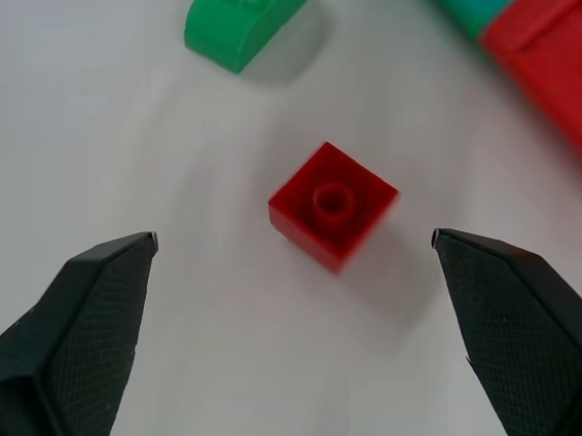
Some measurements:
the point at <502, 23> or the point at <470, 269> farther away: The point at <502, 23>.
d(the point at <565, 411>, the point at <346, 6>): 190 mm.
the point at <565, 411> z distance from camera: 62 mm.
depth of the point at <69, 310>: 63 mm.
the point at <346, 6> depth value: 197 mm.
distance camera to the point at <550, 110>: 150 mm.
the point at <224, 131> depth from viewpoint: 171 mm.
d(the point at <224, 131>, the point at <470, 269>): 117 mm.
